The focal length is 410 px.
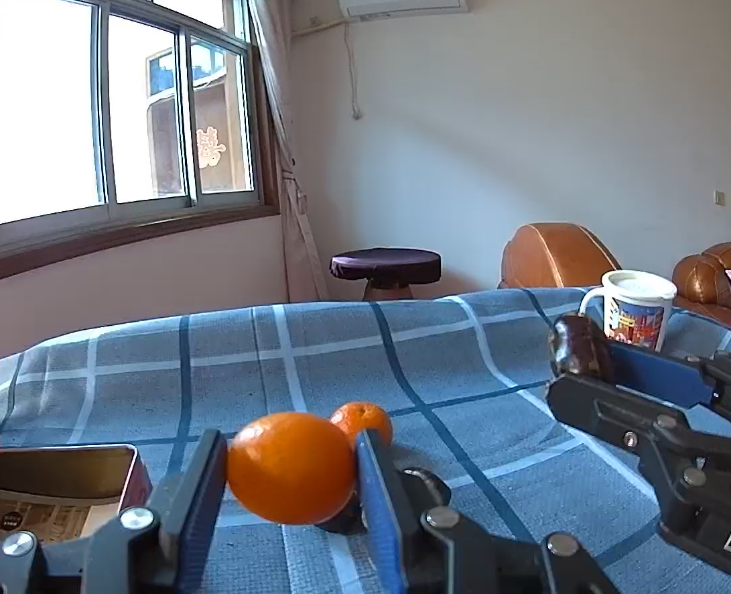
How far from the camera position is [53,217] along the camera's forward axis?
1015 mm

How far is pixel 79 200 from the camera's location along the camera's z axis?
3.803ft

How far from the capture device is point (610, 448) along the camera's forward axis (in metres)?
0.27

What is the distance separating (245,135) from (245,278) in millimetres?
857

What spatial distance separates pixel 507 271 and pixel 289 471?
2.11 m

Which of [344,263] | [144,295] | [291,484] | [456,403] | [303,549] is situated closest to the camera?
[291,484]

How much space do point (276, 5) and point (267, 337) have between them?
247.1 centimetres

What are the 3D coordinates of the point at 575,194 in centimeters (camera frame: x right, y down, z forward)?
(133.9, -65.5, 229.1)

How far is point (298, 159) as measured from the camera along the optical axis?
101.98 inches

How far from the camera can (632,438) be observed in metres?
0.10

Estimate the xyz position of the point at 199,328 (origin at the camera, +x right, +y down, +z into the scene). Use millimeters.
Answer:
(-174, 32, 405)

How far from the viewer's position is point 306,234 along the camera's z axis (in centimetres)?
246.0

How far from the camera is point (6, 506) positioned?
0.570ft

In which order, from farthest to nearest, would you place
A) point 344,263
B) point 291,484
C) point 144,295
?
point 344,263
point 144,295
point 291,484

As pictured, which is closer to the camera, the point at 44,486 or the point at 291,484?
the point at 291,484

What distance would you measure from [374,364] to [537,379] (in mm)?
177

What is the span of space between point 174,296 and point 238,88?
135.5cm

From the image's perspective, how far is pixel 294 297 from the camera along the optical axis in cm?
253.1

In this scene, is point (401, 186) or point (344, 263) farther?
point (401, 186)

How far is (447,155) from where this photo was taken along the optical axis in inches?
95.53

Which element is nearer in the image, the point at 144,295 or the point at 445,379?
the point at 445,379

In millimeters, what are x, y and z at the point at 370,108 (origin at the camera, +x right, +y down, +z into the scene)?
(75, -1211, 2446)
